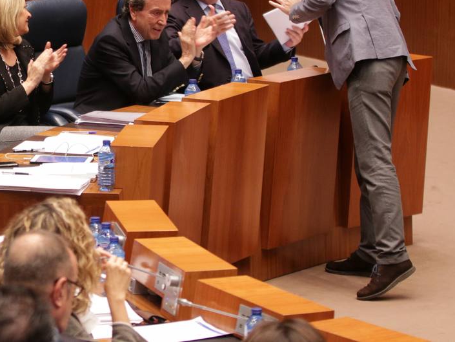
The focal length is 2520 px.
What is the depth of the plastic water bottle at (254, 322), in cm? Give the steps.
Edges: (258, 307), (246, 336)
Physical span ≈ 7.0 cm
Apparent span = √((258 - 246)² + (336 - 307)²) = 31 px
Depth = focal length × physical span / apparent span = 2520 × 7.0 / 31 = 569.0 cm
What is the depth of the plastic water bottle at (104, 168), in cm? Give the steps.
Edges: (106, 139), (105, 191)
Physical span ≈ 15.8 cm
Apparent span = √((106 - 105)² + (191 - 139)²) = 52 px
Depth = focal length × physical span / apparent span = 2520 × 15.8 / 52 = 765.7 cm
